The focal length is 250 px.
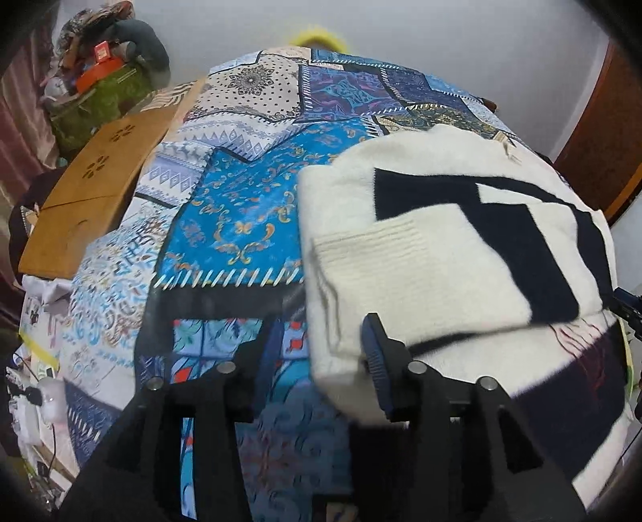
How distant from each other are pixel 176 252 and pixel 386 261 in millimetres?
181

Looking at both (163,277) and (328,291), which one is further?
(163,277)

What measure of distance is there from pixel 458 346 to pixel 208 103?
1.748ft

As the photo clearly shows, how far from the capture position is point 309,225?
0.17 meters

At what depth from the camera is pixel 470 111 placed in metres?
0.44

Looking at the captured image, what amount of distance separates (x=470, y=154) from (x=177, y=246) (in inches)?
12.19

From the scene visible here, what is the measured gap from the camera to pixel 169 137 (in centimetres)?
32.0

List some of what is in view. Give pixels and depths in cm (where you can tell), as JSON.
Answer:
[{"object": "patchwork bedspread", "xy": [241, 201]}, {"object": "ribbed cuff", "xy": [369, 245], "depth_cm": 14.6}, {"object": "wooden board", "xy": [92, 189]}]

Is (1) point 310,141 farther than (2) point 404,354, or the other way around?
(1) point 310,141

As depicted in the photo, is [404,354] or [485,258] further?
[485,258]

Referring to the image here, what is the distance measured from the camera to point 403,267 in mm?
137

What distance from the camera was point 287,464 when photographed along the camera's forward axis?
0.310 feet

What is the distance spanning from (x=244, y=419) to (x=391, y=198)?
0.17 m

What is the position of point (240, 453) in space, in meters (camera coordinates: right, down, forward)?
(-0.047, 0.112, 0.103)

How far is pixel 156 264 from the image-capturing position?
190mm

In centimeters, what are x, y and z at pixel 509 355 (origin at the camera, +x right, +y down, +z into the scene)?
(11.1, 5.7, 10.6)

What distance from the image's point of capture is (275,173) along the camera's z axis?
27.8 centimetres

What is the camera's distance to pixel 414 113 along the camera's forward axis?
32.9 cm
